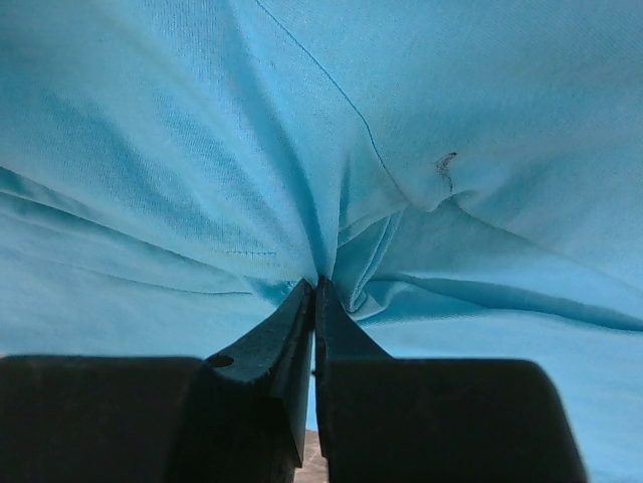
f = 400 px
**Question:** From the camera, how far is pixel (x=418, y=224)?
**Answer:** 14.5 cm from the camera.

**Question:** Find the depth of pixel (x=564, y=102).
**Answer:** It's roughly 11.2 cm from the lens.

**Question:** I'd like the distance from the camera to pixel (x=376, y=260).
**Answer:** Maybe 15.1 cm.

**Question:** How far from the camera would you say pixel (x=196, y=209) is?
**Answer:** Somewhere near 14.2 cm.

